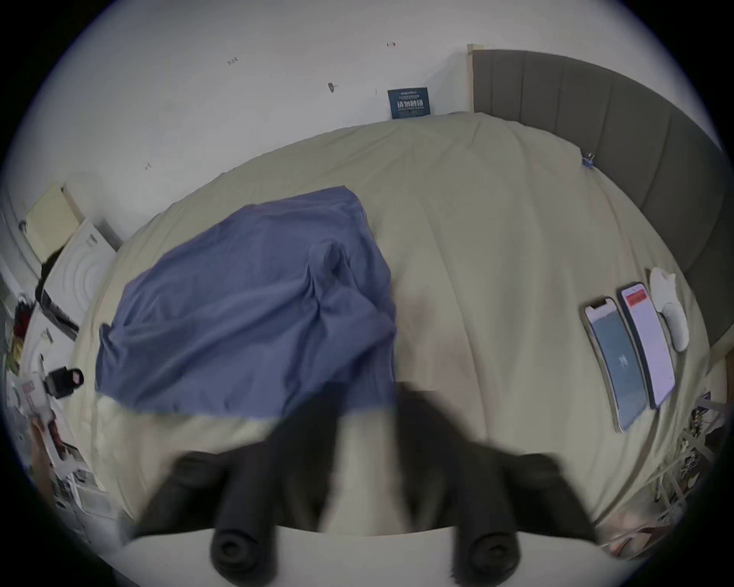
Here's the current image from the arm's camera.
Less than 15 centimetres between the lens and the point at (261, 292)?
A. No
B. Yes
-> A
